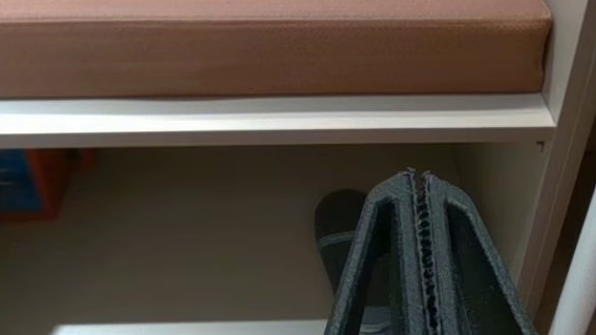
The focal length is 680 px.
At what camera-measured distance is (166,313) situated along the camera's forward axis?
37.55 inches

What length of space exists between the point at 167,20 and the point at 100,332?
1.559ft

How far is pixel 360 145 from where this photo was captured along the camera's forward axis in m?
1.20

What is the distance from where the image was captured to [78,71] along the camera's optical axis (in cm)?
69.9

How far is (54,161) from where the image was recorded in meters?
1.11

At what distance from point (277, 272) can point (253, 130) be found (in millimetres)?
379

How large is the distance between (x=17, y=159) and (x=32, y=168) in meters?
0.02

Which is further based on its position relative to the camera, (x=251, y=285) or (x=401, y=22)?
(x=251, y=285)

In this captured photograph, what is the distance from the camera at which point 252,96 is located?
709 millimetres

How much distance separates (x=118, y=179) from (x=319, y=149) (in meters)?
0.34

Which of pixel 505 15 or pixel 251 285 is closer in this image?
pixel 505 15

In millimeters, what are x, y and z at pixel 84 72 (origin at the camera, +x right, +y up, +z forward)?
(-210, 91, 700)

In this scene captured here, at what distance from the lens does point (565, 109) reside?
64.5cm

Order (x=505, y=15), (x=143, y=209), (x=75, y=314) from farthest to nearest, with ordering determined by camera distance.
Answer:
(x=143, y=209) > (x=75, y=314) > (x=505, y=15)

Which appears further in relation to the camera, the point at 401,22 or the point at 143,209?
the point at 143,209

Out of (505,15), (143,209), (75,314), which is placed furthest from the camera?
(143,209)

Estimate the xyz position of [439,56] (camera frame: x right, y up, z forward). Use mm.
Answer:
(140, 109, 677)

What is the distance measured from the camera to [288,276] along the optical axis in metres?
0.99

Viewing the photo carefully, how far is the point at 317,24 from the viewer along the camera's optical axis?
663 mm

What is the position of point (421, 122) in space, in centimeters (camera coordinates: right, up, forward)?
(12.2, 4.4, 67.2)

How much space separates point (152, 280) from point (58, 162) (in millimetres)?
269

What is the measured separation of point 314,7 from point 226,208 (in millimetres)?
505

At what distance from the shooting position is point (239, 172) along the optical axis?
3.813 ft
